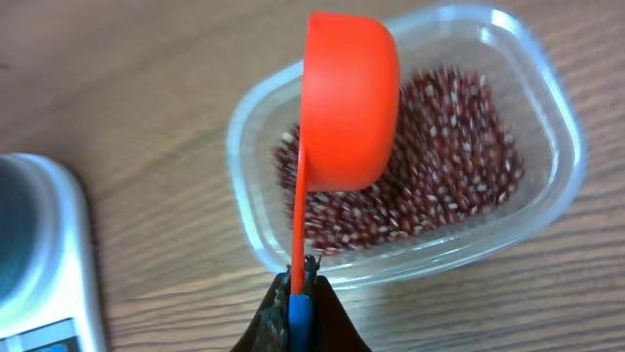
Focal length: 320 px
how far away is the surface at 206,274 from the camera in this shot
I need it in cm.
approx. 24.9 centimeters
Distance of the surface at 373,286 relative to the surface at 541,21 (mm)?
approx. 209 millimeters
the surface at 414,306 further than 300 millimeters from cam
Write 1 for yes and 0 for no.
0
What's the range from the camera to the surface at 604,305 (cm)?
approx. 17.8 centimeters
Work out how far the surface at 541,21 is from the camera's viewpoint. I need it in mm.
approx. 209 millimeters
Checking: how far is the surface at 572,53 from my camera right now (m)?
approx. 0.201 meters
